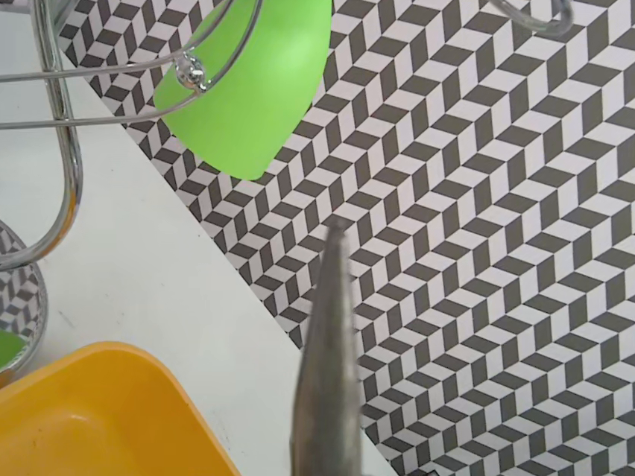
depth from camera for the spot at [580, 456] 630 mm.
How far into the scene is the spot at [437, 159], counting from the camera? 560 mm.
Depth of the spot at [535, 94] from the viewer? 519 mm.
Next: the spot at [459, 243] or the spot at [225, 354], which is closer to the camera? The spot at [225, 354].
